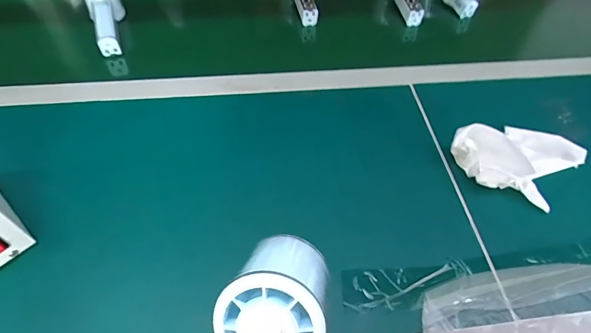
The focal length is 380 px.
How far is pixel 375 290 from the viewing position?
1.306 feet

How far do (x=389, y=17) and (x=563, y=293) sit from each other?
0.595 meters

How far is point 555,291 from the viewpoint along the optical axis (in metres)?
0.400

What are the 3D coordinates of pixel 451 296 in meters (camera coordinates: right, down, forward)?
(0.160, 0.131, 0.391)

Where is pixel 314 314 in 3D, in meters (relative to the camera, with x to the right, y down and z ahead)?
(0.010, 0.072, 0.189)

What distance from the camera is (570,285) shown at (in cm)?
40.4

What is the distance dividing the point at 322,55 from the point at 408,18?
0.941ft

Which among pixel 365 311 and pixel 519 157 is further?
pixel 519 157

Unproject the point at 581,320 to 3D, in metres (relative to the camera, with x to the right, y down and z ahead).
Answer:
(0.299, 0.160, 0.400)

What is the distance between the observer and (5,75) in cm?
128.4

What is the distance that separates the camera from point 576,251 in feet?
1.413

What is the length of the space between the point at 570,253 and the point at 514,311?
0.364 feet

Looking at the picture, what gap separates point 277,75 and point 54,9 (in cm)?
67.4

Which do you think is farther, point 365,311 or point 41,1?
point 41,1

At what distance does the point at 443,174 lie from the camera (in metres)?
0.485

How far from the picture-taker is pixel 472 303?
385mm

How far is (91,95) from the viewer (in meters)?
0.564

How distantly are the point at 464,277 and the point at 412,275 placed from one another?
0.056 metres

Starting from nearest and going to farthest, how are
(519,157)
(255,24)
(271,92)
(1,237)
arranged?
(1,237) < (519,157) < (271,92) < (255,24)

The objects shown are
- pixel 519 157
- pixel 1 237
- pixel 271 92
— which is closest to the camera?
pixel 1 237

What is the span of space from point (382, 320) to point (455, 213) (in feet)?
0.550

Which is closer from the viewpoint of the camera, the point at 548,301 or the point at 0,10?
the point at 548,301

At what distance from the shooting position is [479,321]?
1.255ft
